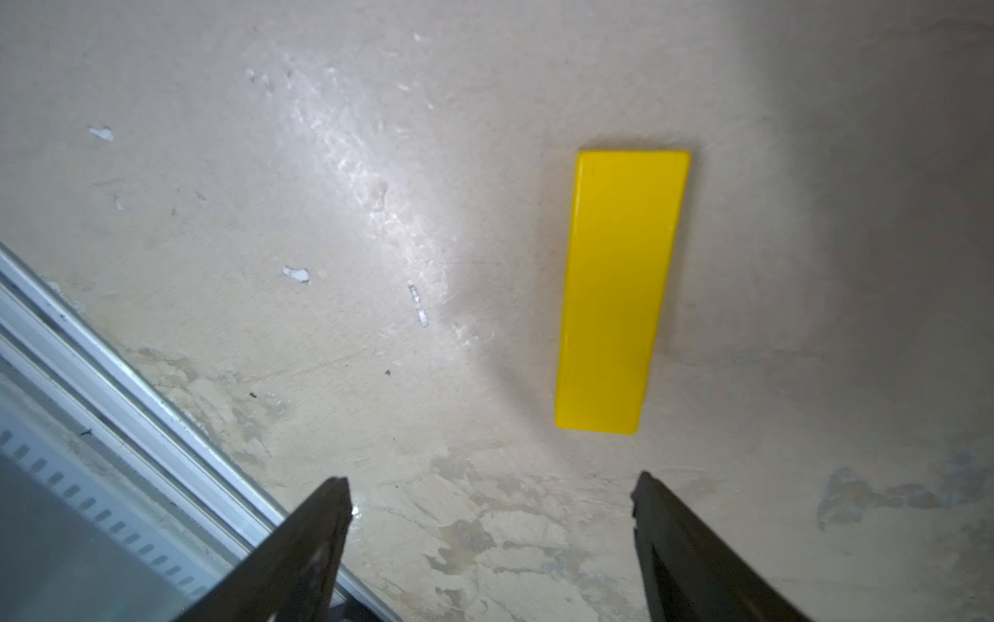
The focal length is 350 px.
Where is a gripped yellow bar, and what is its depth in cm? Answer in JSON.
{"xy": [629, 184], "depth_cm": 9.6}
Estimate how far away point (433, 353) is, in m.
0.144
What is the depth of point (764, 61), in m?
0.094
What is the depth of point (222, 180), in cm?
12.8
